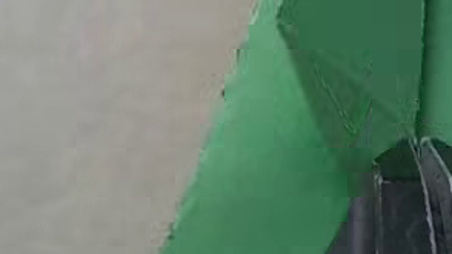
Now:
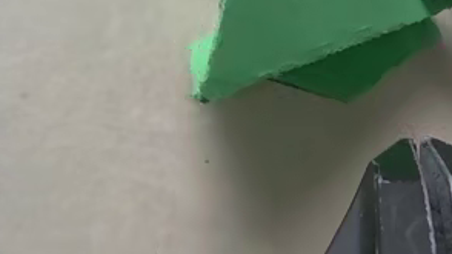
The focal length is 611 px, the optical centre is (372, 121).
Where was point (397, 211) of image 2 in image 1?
on the gripper
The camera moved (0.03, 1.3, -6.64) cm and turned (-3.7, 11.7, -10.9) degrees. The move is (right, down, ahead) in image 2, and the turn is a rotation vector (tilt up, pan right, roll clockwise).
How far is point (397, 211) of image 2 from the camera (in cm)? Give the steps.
Same point in image 1: it moves with the camera, so can't triangulate
Depth by eye ≈ 7.2 cm
